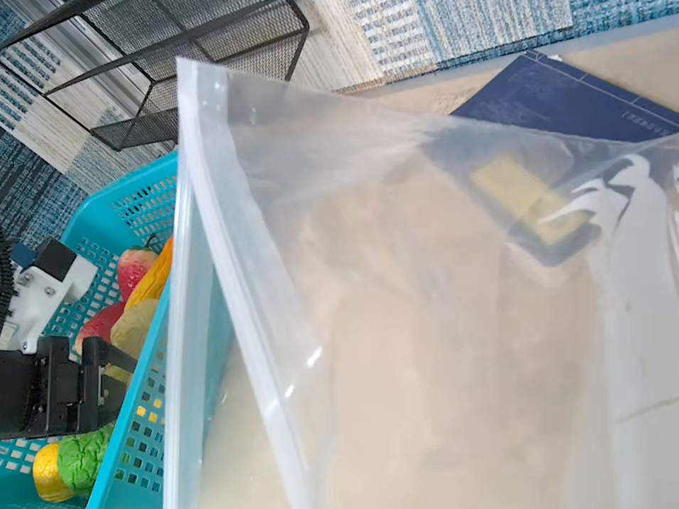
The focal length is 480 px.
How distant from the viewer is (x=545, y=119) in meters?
0.39

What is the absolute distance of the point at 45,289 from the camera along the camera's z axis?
367 mm

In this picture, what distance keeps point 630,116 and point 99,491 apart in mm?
432

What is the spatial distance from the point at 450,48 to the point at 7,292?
455mm

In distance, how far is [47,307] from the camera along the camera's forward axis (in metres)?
0.36

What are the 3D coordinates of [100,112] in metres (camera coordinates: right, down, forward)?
(-0.388, -0.213, 0.765)

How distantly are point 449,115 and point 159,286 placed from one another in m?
0.34

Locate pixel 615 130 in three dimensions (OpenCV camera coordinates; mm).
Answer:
(189, -79, 349)

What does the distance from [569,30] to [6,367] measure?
529mm

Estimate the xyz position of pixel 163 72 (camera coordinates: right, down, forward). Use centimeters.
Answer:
(-25.7, -24.3, 69.6)

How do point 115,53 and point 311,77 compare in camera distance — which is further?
point 115,53

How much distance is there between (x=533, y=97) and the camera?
15.99 inches

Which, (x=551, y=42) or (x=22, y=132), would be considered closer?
(x=551, y=42)

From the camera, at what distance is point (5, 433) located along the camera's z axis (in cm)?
31.8

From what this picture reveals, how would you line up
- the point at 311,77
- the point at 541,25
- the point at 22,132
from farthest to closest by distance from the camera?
the point at 22,132
the point at 311,77
the point at 541,25

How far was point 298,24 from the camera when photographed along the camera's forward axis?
0.53 meters

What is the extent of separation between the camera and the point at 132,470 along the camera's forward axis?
0.33 meters

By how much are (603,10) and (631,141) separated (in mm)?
159

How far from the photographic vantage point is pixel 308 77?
2.037ft

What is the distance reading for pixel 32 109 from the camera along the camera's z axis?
27.17 inches

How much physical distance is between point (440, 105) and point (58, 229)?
1.927ft

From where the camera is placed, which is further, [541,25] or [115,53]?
[115,53]

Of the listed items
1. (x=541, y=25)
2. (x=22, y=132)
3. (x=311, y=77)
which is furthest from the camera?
(x=22, y=132)
